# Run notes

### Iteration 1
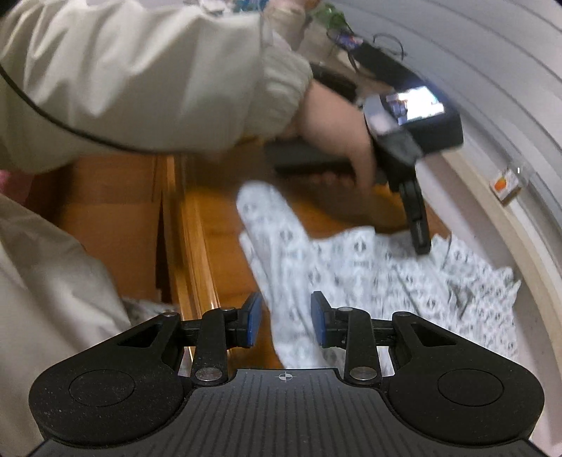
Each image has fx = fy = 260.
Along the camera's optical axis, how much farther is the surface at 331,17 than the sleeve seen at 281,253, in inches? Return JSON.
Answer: {"result_in": 11.3}

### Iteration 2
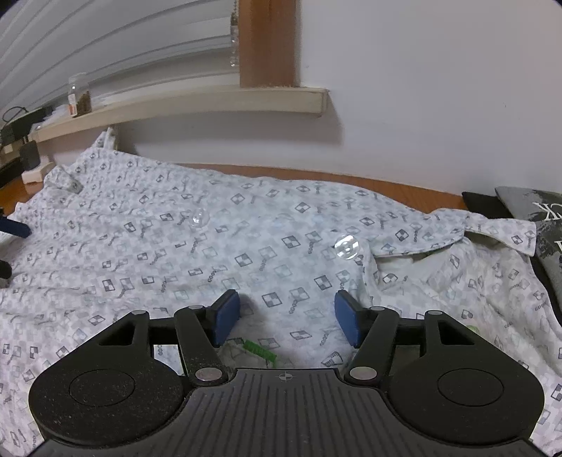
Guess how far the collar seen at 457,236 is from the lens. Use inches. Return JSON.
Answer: {"result_in": 6.4}
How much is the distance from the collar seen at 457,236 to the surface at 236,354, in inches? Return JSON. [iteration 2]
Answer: {"result_in": 6.5}
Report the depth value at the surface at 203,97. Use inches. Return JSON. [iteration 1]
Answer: {"result_in": 6.1}
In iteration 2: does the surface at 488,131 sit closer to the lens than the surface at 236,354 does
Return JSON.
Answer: {"result": false}
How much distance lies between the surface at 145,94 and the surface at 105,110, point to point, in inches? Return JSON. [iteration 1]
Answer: {"result_in": 1.2}
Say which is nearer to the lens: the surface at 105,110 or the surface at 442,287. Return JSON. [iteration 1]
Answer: {"result": "surface at 105,110"}
